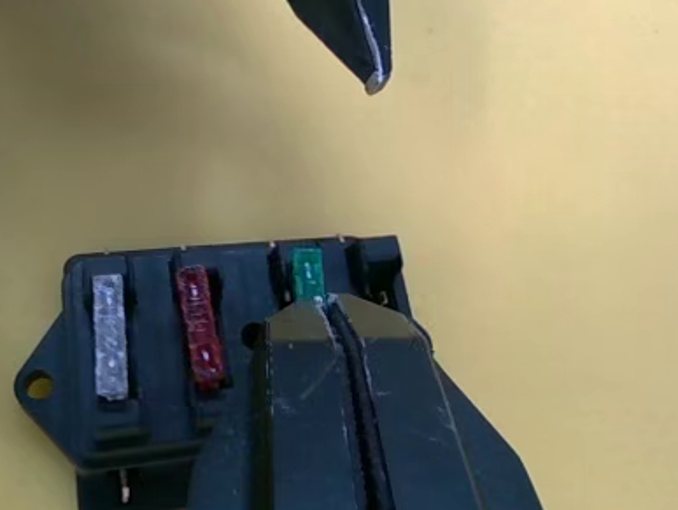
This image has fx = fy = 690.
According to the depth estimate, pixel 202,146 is 165 mm from the camera.
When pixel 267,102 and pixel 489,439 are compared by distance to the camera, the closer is pixel 489,439.
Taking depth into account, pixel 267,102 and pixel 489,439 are 123 mm apart.
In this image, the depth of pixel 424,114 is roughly 187 mm.
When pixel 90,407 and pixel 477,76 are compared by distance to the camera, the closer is pixel 90,407.
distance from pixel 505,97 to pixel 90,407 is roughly 139 mm
